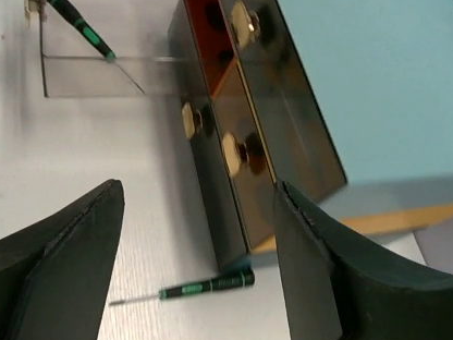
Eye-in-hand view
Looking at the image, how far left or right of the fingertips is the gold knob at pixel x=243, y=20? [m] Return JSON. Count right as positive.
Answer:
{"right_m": 0.027}
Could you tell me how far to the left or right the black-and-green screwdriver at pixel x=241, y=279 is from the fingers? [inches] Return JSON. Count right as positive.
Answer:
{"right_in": 1.2}
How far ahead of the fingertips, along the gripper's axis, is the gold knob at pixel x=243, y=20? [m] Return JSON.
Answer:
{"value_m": 0.219}
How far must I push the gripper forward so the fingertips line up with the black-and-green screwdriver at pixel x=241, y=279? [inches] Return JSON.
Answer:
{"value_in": 3.4}
